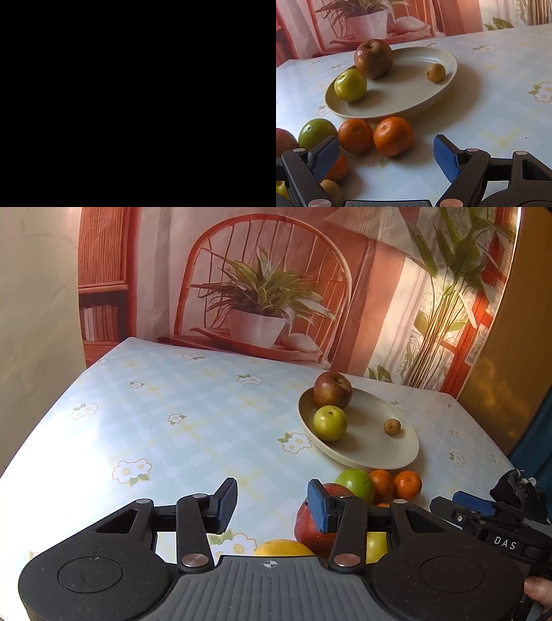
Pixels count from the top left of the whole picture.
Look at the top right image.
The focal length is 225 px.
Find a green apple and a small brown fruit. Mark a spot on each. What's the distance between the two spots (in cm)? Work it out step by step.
Green apple: at (351, 85), depth ≈ 30.9 cm
Small brown fruit: at (435, 72), depth ≈ 29.8 cm
Gap across the image ≈ 11.7 cm
Depth gap = 30.9 − 29.8 = 1.1 cm
Total distance = √(gap across the image² + depth gap²) = √(11.7² + 1.1²) = 11.8 cm
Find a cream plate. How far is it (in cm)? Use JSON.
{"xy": [405, 98], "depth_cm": 29.7}
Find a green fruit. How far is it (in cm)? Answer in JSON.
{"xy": [315, 132], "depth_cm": 22.3}
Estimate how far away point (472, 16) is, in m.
0.555
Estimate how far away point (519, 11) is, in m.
0.499
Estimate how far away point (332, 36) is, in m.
0.717
